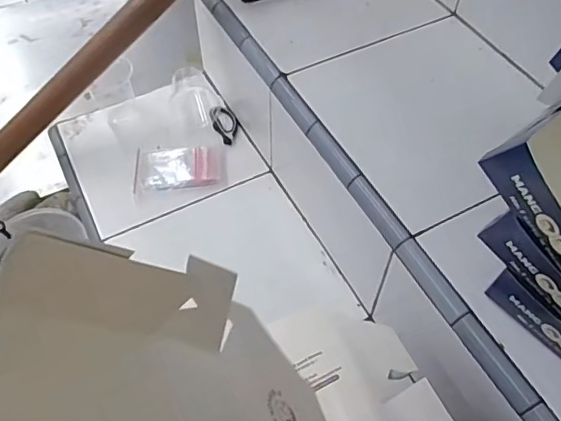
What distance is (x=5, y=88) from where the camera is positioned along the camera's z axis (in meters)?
1.280

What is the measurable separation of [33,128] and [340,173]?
528 mm

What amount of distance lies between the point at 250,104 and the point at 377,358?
22.15 inches

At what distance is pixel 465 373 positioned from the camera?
549mm

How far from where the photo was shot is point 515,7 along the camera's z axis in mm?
714

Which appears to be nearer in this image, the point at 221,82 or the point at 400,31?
the point at 400,31

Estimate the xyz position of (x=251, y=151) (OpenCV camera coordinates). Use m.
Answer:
(-0.050, -0.101, 0.912)

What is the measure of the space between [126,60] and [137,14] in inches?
16.72

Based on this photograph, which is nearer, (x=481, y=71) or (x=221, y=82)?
(x=481, y=71)

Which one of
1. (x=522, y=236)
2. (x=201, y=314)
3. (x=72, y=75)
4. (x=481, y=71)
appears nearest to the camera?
(x=201, y=314)

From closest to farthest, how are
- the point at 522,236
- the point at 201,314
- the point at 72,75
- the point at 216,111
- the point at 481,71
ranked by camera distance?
the point at 201,314 → the point at 522,236 → the point at 481,71 → the point at 72,75 → the point at 216,111

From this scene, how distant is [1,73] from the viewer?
1325mm

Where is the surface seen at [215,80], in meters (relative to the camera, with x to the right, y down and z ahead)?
(-0.122, -0.243, 0.993)

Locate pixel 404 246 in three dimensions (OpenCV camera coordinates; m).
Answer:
(0.136, 0.039, 0.582)

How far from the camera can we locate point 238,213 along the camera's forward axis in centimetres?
83.2

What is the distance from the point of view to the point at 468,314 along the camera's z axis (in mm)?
531

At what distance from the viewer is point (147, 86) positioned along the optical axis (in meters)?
1.236

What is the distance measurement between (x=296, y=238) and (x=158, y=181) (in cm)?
24.8

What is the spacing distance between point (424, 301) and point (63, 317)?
0.383 m

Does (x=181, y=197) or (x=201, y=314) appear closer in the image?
(x=201, y=314)

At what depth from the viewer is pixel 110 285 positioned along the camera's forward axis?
0.325 m

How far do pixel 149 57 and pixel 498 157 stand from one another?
96.6 centimetres

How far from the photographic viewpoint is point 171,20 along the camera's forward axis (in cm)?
115.9
